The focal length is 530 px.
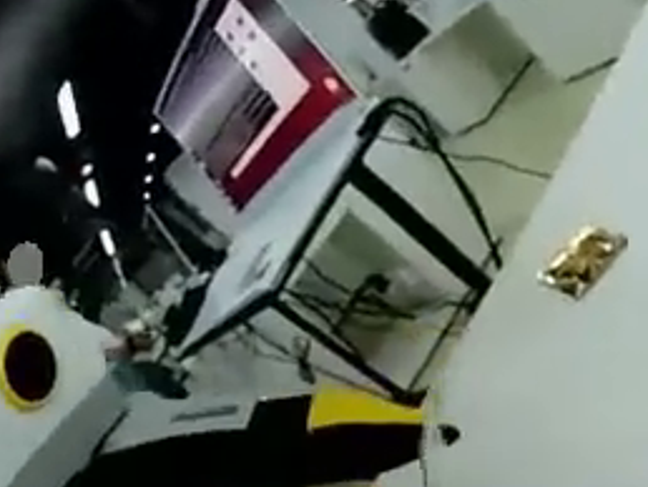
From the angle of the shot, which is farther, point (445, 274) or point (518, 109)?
point (518, 109)

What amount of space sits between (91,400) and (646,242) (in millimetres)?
358

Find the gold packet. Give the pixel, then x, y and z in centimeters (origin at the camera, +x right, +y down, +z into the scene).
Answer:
(583, 259), at (20.3, 1.1, 38.2)

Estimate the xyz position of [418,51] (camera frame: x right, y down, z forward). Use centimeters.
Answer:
(61.9, -136.3, 354.4)

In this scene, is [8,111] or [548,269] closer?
[548,269]

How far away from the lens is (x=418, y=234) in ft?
2.598

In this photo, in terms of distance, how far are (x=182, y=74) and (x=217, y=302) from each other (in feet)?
1.110

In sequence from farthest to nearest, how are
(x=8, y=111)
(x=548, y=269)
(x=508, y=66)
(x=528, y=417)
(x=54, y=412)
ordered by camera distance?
(x=508, y=66)
(x=8, y=111)
(x=548, y=269)
(x=528, y=417)
(x=54, y=412)

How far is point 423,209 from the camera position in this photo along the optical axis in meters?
2.155

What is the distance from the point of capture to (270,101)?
63.4cm

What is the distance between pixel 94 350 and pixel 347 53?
15.197 feet

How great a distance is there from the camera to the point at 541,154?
2.558 meters

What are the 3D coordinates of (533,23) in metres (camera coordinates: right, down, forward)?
(1.142, -1.289, 2.697)

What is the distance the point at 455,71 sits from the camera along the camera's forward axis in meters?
3.636

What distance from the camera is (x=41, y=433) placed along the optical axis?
151 millimetres

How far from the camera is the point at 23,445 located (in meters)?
0.144

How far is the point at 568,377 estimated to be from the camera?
310mm

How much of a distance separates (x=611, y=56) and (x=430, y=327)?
1857 millimetres
